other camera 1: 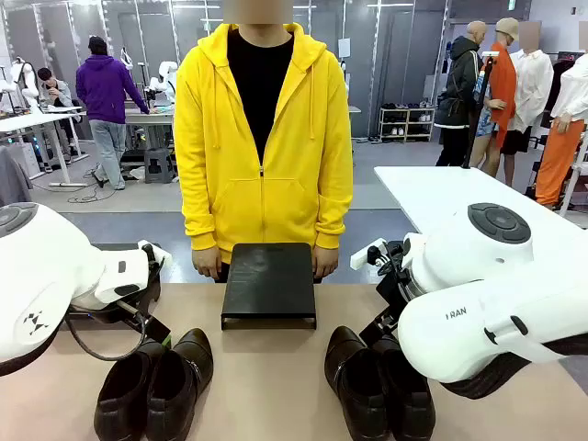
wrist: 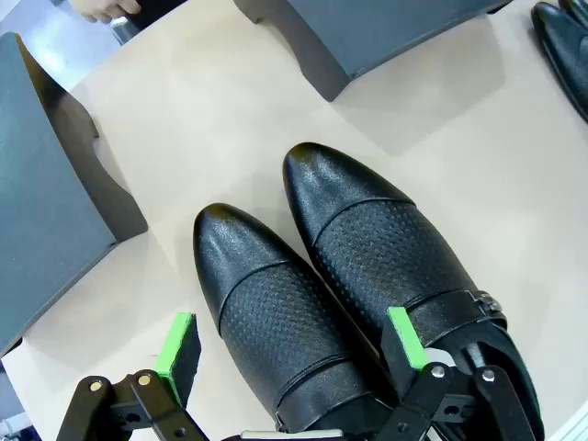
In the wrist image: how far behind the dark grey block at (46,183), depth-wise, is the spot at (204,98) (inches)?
3.2in
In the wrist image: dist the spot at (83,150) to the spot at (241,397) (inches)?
9.6in
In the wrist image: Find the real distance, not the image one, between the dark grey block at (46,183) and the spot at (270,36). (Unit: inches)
9.3in
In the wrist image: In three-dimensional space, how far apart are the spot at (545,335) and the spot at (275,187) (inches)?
10.7in
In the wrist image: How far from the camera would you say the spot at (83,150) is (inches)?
9.3in
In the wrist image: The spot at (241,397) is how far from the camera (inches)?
9.6in
